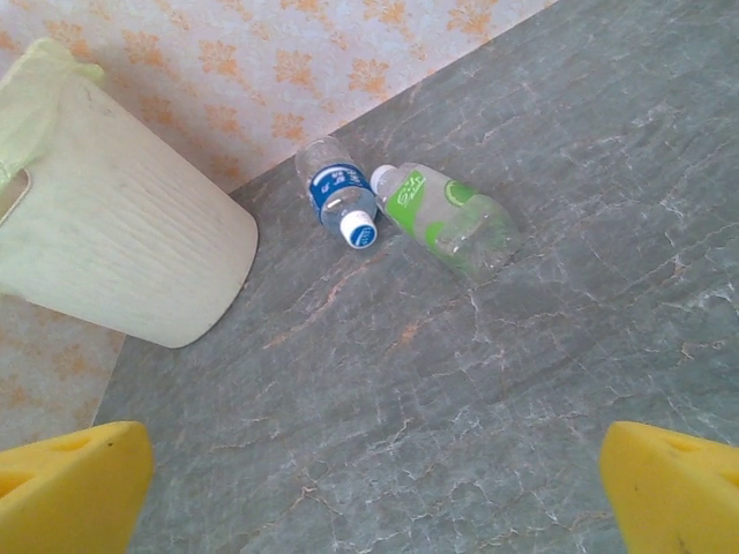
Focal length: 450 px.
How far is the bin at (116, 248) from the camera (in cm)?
47.1
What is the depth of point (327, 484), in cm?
35.2
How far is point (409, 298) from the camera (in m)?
0.394
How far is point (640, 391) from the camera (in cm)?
25.4
